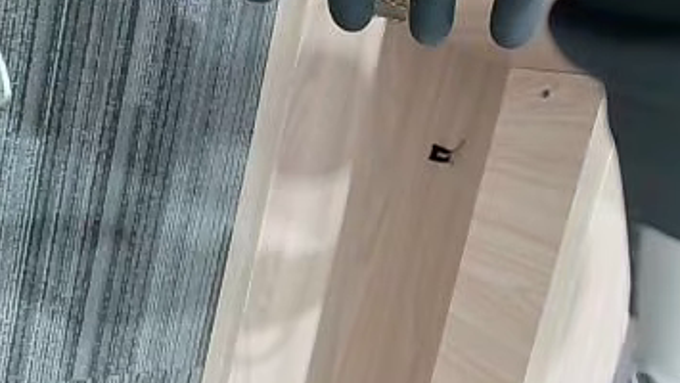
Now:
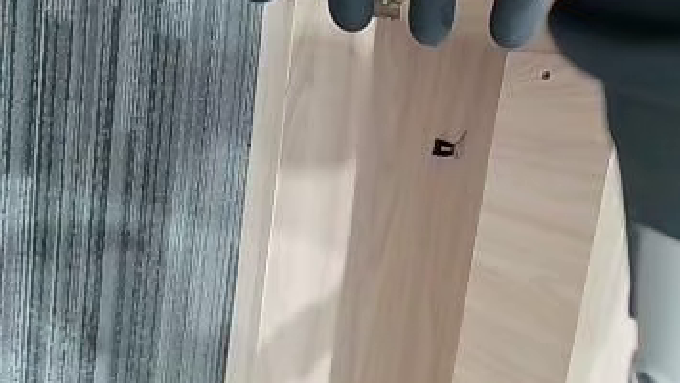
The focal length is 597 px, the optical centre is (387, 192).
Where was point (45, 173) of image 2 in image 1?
[53, 136]
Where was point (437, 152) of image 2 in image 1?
[433, 157]
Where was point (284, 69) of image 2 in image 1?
[292, 61]
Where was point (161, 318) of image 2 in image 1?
[151, 290]
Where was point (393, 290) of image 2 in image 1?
[379, 287]
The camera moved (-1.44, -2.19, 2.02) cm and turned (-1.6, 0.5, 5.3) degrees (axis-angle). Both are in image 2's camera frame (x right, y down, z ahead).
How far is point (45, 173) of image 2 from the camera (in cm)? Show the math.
Same point in image 1: (53, 136)
Lens distortion: small
Without the rotation = (53, 136) rotated by (1.6, -0.5, -5.3) degrees = (41, 150)
Shift in y = 150 - 173 = -23 px
Pixels from centre = 150 - 192 = -42 px
Depth = (focal length * move down - pixels from centre * move ahead) / shift = (597 * (-2.19) - (-42) * 2.02) / (-23) = (-1307.43 - (-84.84)) / (-23) = -1222.59 / (-23) = 53.2 cm
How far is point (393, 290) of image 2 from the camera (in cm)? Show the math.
Same point in image 1: (379, 287)
Lens distortion: small
Without the rotation = (379, 287) rotated by (1.6, -0.5, -5.3) degrees = (382, 271)
Shift in y = 271 - 290 = -19 px
Pixels from centre = 271 - 192 = 79 px
Depth = (focal length * move down - pixels from centre * move ahead) / shift = (597 * (-2.19) - 79 * 2.02) / (-19) = (-1307.43 - 159.58) / (-19) = -1467.01 / (-19) = 77.2 cm
